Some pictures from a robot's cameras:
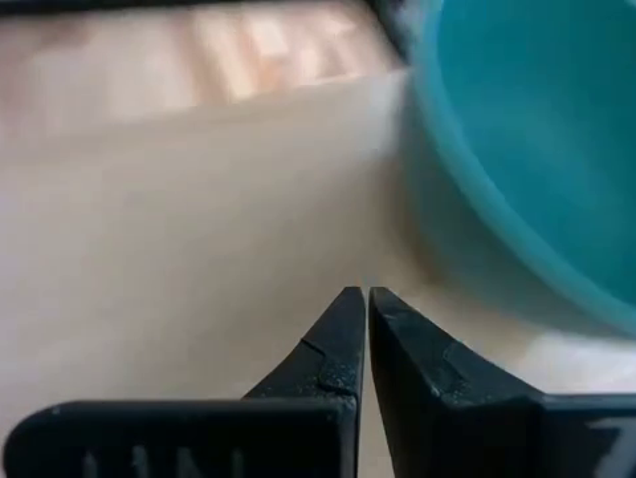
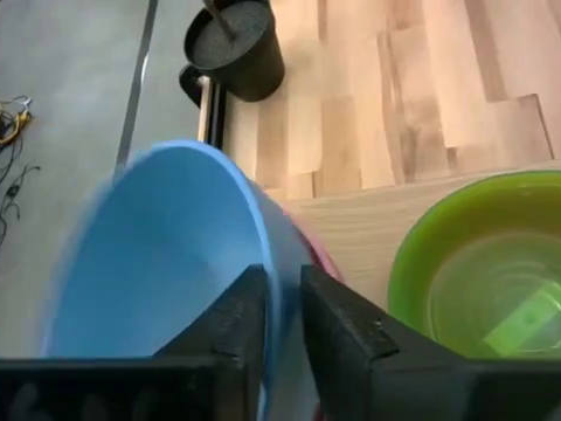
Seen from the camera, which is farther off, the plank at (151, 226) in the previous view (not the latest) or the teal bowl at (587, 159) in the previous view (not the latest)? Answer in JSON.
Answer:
{"result": "teal bowl"}
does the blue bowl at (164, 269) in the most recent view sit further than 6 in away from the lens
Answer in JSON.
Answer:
{"result": true}
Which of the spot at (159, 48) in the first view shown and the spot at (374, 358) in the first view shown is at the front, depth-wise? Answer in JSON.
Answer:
{"result": "spot at (374, 358) in the first view shown"}
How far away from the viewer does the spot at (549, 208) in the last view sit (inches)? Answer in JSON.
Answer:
{"result_in": 7.3}
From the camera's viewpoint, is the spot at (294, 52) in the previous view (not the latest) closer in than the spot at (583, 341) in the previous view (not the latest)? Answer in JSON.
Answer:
{"result": false}
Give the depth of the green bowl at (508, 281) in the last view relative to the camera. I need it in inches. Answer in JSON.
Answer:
{"result_in": 8.0}
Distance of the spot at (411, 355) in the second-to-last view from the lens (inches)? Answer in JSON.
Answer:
{"result_in": 2.8}
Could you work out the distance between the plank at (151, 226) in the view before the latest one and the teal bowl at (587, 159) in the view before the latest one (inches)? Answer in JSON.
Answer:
{"result_in": 7.6}
